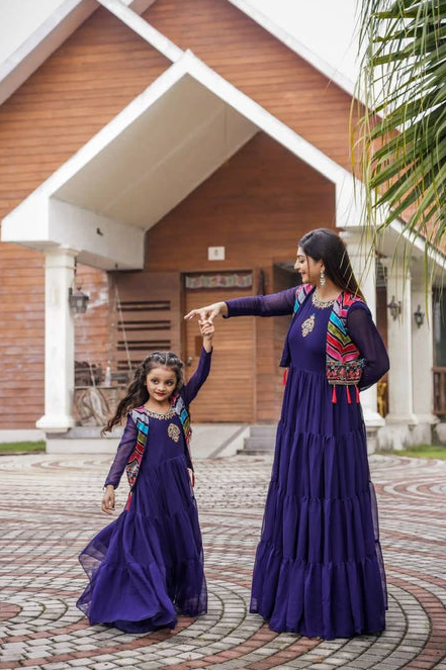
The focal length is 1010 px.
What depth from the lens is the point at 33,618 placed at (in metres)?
4.76

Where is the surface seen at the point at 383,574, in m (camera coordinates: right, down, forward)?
(0.74, 1.10, 4.64)

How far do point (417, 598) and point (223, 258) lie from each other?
1275 centimetres

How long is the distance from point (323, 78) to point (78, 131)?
3.79m

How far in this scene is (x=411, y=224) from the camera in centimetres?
428

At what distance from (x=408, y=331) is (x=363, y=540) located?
39.4 ft

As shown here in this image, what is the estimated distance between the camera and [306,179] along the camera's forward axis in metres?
17.3

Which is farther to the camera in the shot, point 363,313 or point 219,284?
point 219,284

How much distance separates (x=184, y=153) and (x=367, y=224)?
40.2 feet

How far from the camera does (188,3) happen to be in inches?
677

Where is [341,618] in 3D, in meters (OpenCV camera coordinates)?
(0.52, 1.24, 4.44)

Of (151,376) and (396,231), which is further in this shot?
(396,231)

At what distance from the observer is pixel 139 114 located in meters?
14.2

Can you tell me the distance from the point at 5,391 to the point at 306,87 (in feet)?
23.5

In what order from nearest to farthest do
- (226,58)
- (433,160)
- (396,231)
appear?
1. (433,160)
2. (396,231)
3. (226,58)

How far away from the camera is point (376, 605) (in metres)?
4.47

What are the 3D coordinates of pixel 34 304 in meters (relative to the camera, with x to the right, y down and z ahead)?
(-3.19, -0.52, 17.23)

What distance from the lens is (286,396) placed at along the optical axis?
4.82 metres

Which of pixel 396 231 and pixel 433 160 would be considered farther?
pixel 396 231

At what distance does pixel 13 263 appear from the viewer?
17.3 meters

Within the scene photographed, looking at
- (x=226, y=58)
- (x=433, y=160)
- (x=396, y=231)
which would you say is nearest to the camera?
(x=433, y=160)

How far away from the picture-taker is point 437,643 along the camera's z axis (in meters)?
4.29

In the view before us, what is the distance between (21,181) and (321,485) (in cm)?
1258
